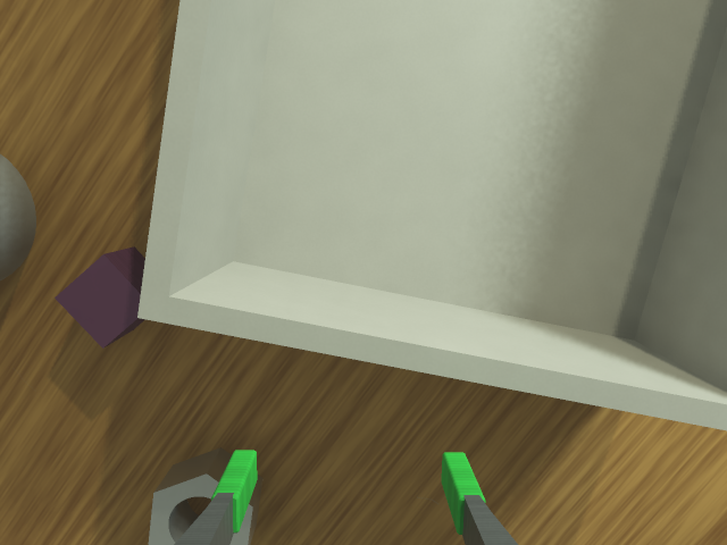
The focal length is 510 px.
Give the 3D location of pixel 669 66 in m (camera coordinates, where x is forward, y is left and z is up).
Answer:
(0.187, -0.113, 0.076)

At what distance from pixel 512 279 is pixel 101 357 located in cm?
16.9

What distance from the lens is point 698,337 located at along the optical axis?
168 mm

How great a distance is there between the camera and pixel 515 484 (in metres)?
0.22

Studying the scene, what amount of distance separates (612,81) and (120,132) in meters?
0.19

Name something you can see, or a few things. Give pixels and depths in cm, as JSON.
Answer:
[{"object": "cube", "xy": [107, 295], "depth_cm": 17.8}, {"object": "nut", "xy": [193, 484], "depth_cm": 19.4}]

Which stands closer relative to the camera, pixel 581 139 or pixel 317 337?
pixel 317 337

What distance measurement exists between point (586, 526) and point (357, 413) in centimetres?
11.2

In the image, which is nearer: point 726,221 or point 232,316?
point 232,316

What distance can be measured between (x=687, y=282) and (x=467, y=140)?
0.09m

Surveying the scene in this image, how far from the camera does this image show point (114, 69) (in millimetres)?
189

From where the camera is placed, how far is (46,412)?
0.21 m

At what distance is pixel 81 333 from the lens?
20.5 centimetres

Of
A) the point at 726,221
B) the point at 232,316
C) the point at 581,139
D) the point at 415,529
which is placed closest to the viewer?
the point at 232,316

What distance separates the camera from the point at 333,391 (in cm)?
21.0

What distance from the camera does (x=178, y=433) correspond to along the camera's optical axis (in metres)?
0.21

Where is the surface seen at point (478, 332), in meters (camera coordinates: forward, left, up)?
(0.163, -0.037, -0.019)

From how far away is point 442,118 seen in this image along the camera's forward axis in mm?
190
